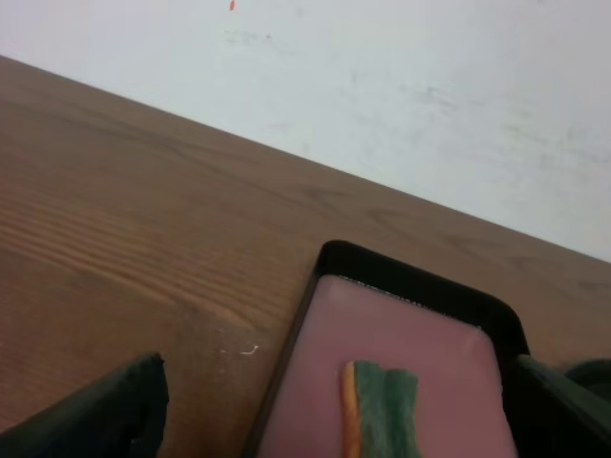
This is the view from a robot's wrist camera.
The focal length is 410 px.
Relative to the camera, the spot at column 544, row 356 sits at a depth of 0.39 m.
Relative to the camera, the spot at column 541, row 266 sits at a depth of 0.55 m.
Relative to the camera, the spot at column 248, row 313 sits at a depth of 0.34 m.
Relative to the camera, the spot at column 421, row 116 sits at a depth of 0.55 m.
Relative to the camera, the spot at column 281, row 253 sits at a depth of 0.41 m.
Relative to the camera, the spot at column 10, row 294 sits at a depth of 0.29 m.
